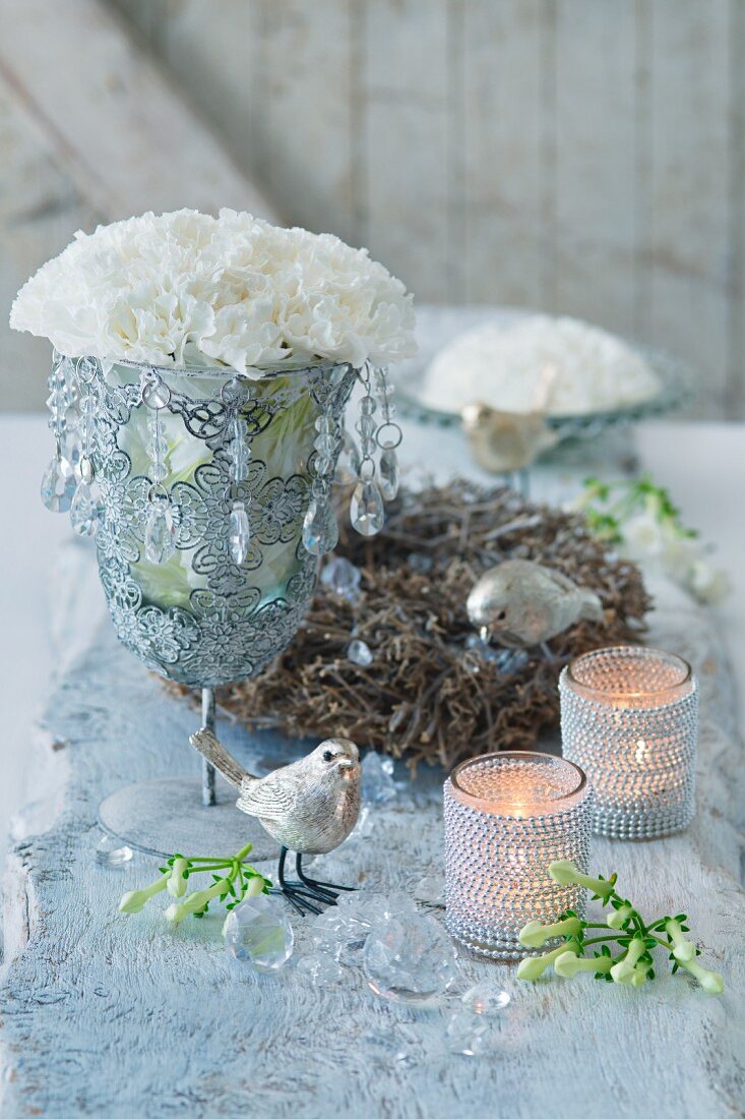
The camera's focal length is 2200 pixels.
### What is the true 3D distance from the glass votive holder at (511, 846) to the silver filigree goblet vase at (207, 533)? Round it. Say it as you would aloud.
Twenty-two centimetres.

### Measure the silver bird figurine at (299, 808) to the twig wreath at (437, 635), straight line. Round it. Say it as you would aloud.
Twenty-two centimetres.

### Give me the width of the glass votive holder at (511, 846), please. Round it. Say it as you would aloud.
Seven centimetres.

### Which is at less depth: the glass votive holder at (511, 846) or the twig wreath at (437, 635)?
The glass votive holder.

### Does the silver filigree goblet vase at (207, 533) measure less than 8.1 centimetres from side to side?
No.

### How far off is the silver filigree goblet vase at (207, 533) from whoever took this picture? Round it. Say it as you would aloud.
One hundred eight centimetres.

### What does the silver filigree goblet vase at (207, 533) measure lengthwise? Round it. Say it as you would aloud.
Twenty-four centimetres.

